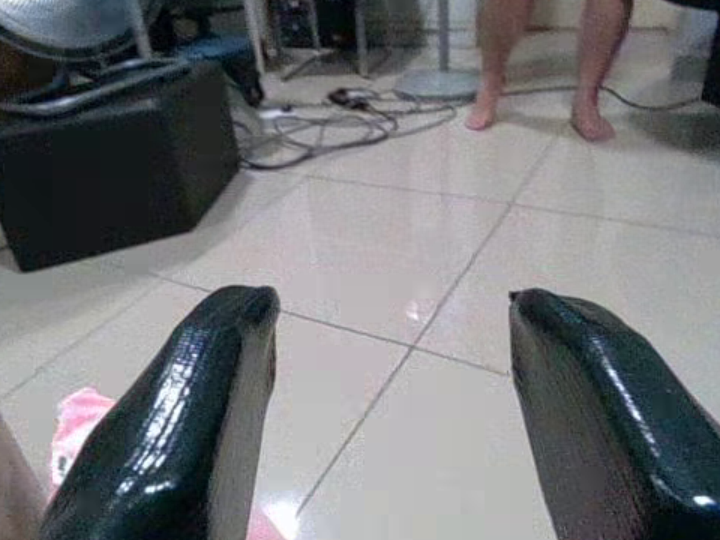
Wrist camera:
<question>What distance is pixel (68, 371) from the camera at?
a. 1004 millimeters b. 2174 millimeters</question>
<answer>a</answer>
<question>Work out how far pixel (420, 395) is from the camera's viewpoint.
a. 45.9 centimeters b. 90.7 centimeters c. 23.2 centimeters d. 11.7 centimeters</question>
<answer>b</answer>
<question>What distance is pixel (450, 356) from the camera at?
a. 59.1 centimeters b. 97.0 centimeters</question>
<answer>b</answer>
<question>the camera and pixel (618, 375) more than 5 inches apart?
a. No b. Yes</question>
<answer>a</answer>
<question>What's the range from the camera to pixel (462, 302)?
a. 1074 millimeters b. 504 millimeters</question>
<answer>a</answer>
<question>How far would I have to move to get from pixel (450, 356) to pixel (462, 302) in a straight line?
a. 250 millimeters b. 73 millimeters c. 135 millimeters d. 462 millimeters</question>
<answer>c</answer>
